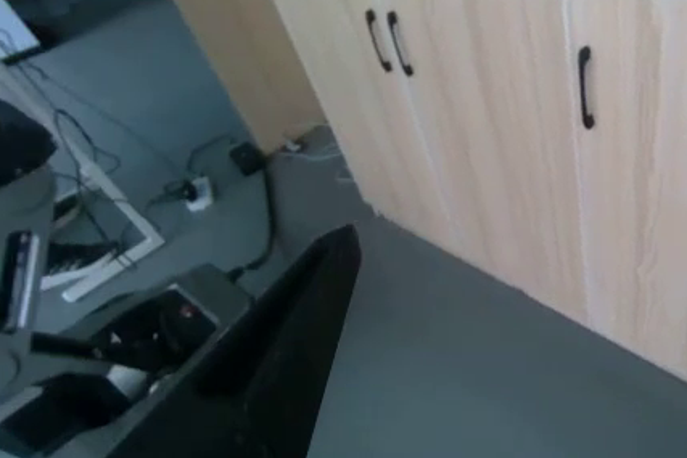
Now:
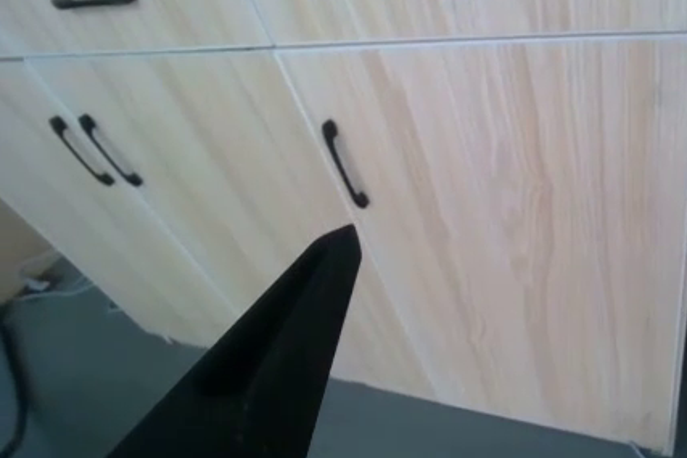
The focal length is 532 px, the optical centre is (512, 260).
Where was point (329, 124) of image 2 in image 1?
[585, 50]
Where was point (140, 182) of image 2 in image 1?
[412, 73]
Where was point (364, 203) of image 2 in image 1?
[590, 124]
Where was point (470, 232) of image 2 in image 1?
[674, 169]
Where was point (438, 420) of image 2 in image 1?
[579, 340]
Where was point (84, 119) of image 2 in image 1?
[390, 15]
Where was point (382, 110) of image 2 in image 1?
[635, 45]
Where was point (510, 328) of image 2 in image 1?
[678, 268]
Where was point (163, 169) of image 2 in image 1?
[433, 66]
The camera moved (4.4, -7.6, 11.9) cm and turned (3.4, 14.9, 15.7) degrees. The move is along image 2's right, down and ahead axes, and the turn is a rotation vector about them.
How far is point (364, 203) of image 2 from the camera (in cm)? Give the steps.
Match in image 1: (590, 124)
Lens distortion: small
With the camera's turn undone = (590, 124) rotated by (-3.4, -14.9, -15.7) degrees = (417, 159)
Parallax in x = 417 - 364 = 53 px
Pixels from centre = 417 - 512 = -95 px
Depth = (focal length · move right - pixels from centre · move ahead) / parallax = (532 · 4.4 - (-95) · 11.9) / 53 = (2340.8 - (-1130.5)) / 53 = 3471.3 / 53 = 65.5 cm
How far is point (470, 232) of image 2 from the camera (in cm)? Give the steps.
Match in image 1: (674, 169)
Lens distortion: small
With the camera's turn undone = (674, 169) rotated by (-3.4, -14.9, -15.7) degrees = (507, 184)
Parallax in y = 184 - 232 = -48 px
Pixels from centre = 184 - 260 = -76 px
Depth = (focal length · move down - pixels from centre · move ahead) / parallax = (532 · (-7.6) - (-76) · 11.9) / (-48) = (-4043.2 - (-904.4)) / (-48) = -3138.8 / (-48) = 65.4 cm
